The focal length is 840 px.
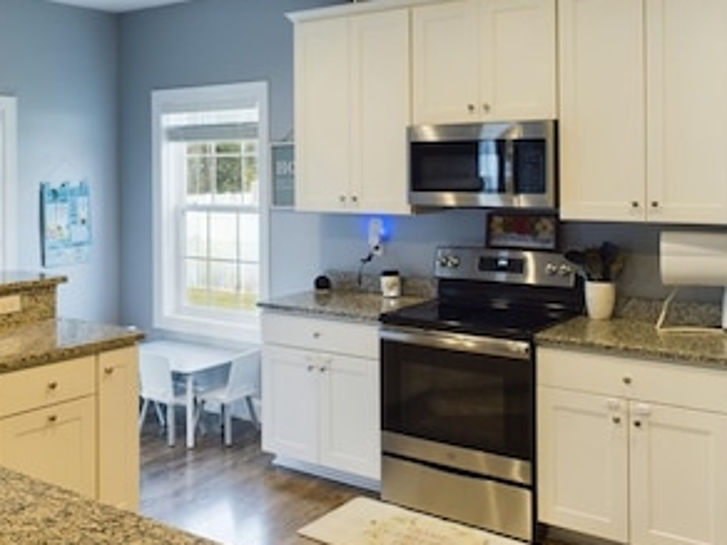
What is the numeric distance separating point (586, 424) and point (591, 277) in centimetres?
68

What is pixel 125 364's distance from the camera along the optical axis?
3062mm

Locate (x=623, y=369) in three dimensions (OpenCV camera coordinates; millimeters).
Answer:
(985, 356, 3334)

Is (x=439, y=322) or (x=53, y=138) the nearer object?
(x=439, y=322)

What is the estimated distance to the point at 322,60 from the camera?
14.0 ft

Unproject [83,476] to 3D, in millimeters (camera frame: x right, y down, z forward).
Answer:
(-975, 698, 2921)

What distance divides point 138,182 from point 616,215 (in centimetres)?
324

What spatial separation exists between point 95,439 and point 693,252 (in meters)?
2.38

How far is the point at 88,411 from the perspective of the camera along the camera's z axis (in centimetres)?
291

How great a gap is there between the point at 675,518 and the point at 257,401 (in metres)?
2.50

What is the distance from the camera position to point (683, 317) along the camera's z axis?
3.68 m

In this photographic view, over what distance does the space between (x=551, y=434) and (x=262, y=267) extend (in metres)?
2.16

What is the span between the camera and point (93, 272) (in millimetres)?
5444

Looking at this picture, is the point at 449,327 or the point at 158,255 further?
the point at 158,255

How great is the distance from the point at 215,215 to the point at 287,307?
129cm

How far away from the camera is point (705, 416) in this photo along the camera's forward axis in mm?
3207

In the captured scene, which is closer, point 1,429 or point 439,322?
point 1,429

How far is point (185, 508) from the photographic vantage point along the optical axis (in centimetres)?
395

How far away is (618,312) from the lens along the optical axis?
3.83m

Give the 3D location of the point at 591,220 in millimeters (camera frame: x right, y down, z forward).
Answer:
(972, -237, 3673)

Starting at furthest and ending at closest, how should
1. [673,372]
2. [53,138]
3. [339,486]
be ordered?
[53,138]
[339,486]
[673,372]

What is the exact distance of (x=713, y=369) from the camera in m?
3.17

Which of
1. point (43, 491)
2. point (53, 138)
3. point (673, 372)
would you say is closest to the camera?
point (43, 491)
